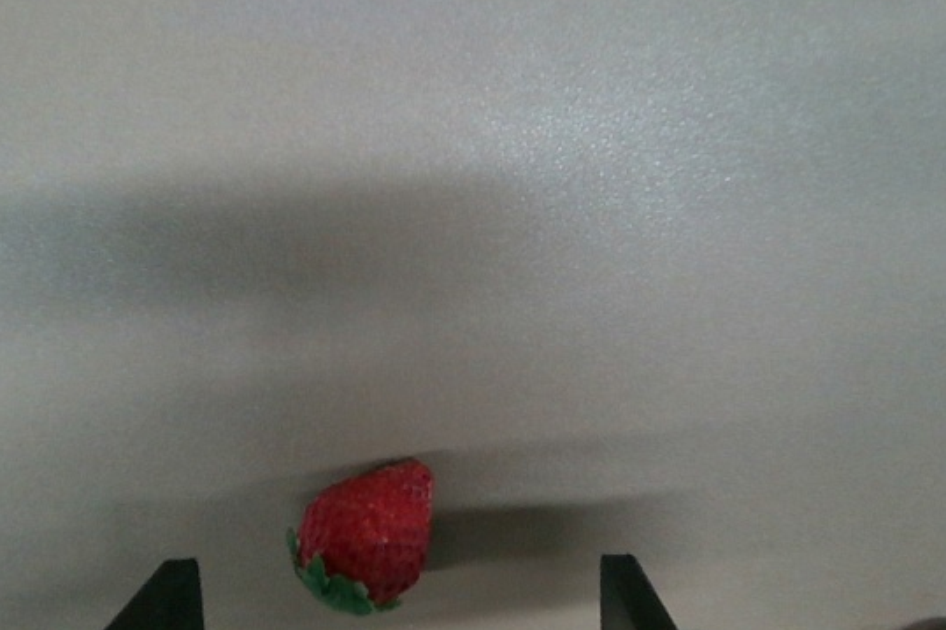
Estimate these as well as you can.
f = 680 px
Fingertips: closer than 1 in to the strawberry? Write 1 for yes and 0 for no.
1

